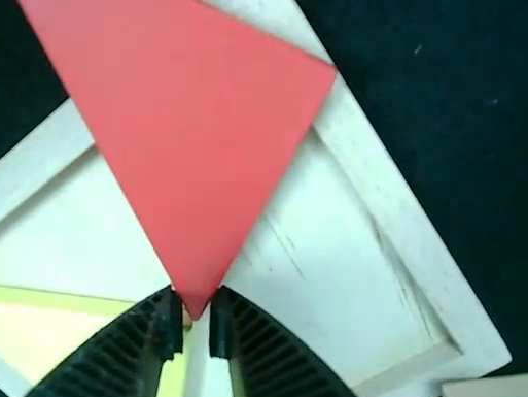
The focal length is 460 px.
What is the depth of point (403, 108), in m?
0.104
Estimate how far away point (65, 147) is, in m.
0.109
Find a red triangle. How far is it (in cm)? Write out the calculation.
Pixel: (187, 133)
Edge pixels: (107, 159), (301, 52)
Size in the image = sqrt((301 - 107)**2 + (159 - 52)**2) = 222 px
Physical size ~ 4.8 cm
Distance = focal length * physical size / size in the image = 460 * 4.8 / 222 = 9.9 cm
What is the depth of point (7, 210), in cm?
11.6
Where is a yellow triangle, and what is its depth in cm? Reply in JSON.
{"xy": [34, 331], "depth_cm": 13.2}
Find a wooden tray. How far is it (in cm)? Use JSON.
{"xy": [403, 258], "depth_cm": 11.9}
